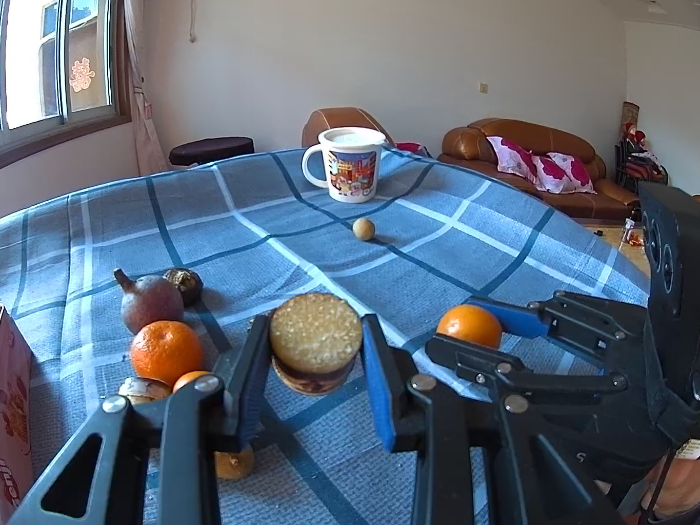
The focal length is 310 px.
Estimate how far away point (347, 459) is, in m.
0.13
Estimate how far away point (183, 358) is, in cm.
16.4
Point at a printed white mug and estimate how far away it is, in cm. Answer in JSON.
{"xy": [351, 151], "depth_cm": 41.7}
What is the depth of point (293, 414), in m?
0.16
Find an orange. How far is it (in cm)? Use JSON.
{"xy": [165, 350], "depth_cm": 16.1}
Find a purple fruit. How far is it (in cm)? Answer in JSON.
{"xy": [151, 299], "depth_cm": 19.3}
